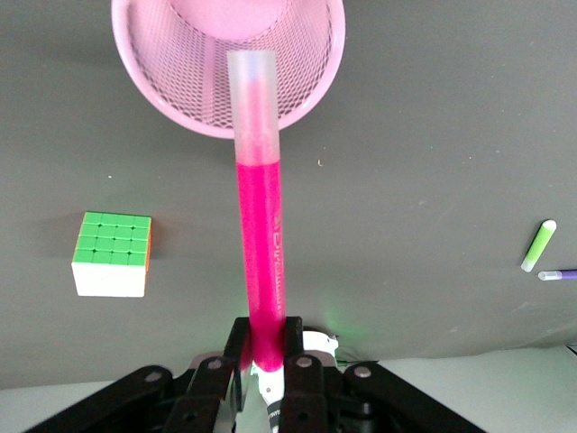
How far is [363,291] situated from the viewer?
550mm

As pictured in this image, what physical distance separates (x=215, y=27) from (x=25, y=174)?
203mm

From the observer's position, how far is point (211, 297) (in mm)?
494

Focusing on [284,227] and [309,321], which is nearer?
[284,227]

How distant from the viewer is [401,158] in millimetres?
332

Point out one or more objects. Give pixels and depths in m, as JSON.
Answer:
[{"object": "marker", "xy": [261, 244], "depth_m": 0.128}]

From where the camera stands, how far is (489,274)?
0.566m

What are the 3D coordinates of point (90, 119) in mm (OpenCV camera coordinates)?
(-148, -74, 255)

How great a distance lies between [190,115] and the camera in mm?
162

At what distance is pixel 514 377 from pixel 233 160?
1037 mm

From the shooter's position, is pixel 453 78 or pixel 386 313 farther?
pixel 386 313

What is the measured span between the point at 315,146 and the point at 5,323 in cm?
48.7

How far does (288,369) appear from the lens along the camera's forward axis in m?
0.117

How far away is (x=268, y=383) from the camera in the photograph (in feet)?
1.968

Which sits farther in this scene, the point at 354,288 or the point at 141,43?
the point at 354,288

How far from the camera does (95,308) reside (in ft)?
1.560

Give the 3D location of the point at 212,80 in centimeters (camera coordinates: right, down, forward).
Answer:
(-4.3, -7.6, 18.9)

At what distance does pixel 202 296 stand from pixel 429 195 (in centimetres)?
32.5
